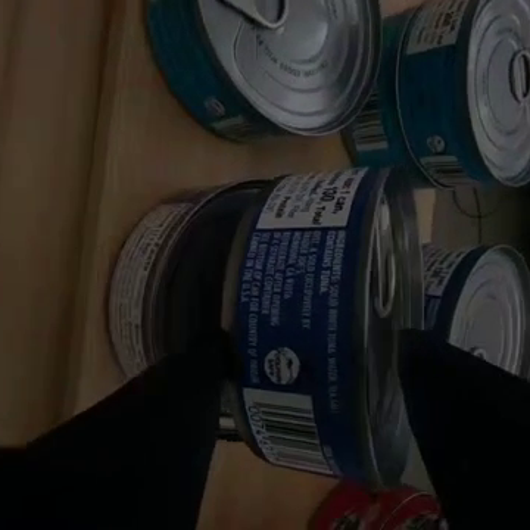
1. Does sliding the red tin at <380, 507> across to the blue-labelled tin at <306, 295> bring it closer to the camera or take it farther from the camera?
closer
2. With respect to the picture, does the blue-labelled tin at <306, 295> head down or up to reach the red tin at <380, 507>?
down
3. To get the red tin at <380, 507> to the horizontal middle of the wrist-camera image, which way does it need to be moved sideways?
left
